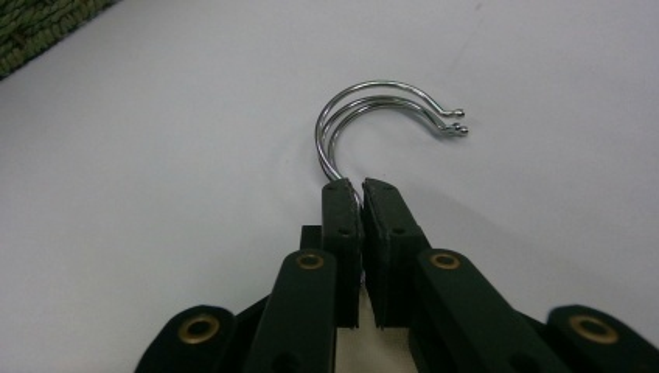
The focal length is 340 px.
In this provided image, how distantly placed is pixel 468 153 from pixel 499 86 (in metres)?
0.035

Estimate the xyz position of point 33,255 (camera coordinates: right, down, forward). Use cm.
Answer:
(-11.5, 2.7, 13.0)

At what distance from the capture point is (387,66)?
148 millimetres

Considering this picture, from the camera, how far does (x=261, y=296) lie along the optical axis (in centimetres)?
11.1

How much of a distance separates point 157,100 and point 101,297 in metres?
0.089

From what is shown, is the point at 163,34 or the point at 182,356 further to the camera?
the point at 163,34

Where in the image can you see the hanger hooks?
(366, 106)

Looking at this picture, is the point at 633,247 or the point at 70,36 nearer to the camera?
the point at 633,247

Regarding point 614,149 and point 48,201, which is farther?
point 48,201

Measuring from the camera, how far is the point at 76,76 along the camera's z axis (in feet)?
0.570

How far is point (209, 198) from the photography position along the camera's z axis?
0.429 feet

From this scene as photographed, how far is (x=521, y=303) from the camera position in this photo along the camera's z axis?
10.0 centimetres

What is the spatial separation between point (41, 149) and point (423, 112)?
17.2 centimetres

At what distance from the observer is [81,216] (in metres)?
0.135

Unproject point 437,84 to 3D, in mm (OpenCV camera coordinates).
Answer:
(45, -42, 140)

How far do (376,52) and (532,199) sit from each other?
0.090 metres

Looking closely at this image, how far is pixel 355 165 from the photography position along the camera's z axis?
12.9 centimetres

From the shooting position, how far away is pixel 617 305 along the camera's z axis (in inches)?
3.79
